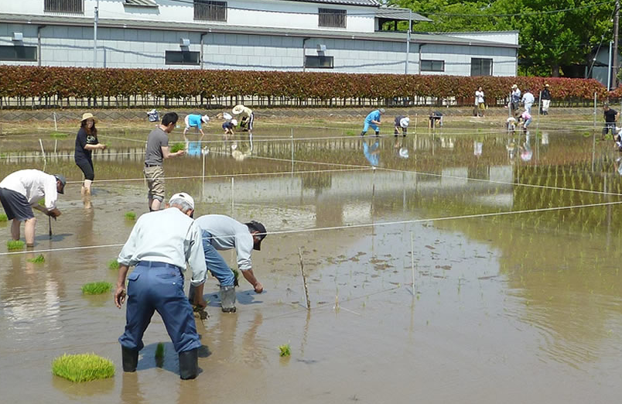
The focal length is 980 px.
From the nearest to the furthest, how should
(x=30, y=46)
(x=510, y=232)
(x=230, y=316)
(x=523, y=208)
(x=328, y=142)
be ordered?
(x=230, y=316)
(x=510, y=232)
(x=523, y=208)
(x=328, y=142)
(x=30, y=46)

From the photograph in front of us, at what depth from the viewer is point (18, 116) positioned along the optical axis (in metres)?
40.1

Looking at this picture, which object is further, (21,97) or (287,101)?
(287,101)

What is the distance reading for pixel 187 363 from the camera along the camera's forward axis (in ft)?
26.5

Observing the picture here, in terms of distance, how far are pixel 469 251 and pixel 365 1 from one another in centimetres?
4466

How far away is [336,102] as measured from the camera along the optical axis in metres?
51.9

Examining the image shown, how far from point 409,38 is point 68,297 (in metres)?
47.1

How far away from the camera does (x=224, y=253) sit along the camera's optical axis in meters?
13.5

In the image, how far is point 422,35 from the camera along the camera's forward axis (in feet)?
191

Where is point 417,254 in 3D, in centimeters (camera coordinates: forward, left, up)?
(1393, -151, -74)

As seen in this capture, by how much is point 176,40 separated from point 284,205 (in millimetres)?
32120

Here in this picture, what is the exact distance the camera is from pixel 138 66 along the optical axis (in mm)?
47701

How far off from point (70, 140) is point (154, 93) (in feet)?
32.7

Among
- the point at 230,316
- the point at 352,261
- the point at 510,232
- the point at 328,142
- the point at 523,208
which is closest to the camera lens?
the point at 230,316

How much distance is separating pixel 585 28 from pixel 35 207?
6243cm

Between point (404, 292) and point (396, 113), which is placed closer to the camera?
point (404, 292)

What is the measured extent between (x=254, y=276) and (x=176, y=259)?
3.24 metres

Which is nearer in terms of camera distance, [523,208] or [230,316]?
[230,316]

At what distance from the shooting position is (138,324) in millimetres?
8070

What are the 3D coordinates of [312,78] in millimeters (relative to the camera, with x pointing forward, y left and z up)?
(50257, -55, 6268)

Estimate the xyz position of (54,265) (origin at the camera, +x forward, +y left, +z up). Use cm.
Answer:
(1268, 333, -82)

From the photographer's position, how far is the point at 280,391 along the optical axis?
316 inches

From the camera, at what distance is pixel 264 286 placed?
38.2 ft
